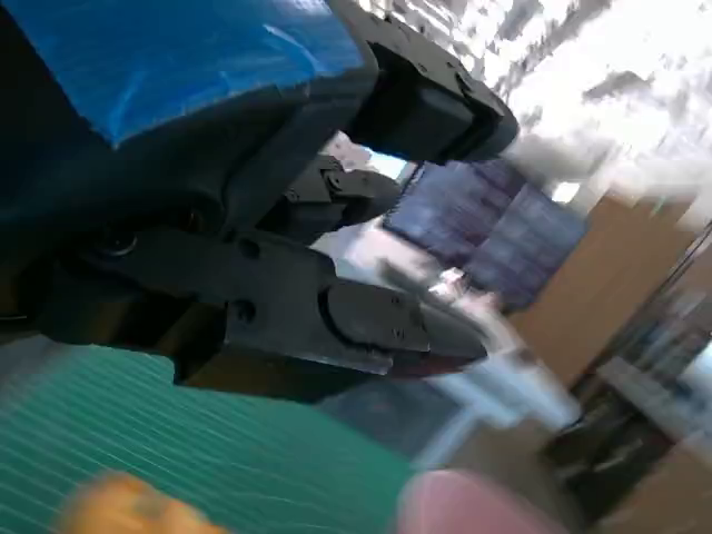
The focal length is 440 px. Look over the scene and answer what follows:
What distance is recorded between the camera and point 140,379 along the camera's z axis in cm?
34.3

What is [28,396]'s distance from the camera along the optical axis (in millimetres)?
270

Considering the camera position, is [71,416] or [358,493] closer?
[71,416]

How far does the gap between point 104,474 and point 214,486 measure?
72 mm

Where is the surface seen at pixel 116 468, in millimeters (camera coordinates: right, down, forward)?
(-145, 121, 263)

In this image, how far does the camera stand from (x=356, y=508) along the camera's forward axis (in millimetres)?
368

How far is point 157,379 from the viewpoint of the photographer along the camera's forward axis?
356mm

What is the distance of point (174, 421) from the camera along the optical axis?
32.7cm

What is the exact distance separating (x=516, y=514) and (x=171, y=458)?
259mm

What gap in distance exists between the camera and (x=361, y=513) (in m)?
0.366

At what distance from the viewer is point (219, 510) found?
283mm

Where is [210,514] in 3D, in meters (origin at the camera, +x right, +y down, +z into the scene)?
(-0.092, 0.157, 0.277)

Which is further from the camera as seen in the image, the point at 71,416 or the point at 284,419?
the point at 284,419

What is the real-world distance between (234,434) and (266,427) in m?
0.040

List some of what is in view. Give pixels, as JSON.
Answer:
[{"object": "blurred bread", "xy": [124, 506]}]

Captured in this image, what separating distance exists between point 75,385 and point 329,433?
23.7 centimetres

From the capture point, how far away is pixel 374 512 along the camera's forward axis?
378 millimetres
